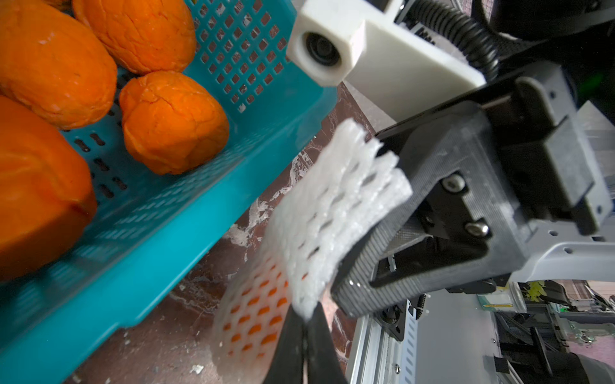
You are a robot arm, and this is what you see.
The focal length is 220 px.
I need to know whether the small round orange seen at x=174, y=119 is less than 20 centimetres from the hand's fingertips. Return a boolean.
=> true
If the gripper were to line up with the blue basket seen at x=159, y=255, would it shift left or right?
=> left
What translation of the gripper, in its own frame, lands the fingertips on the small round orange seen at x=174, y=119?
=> left by 7.8 centimetres, then up by 6.6 centimetres, then forward by 6.9 centimetres
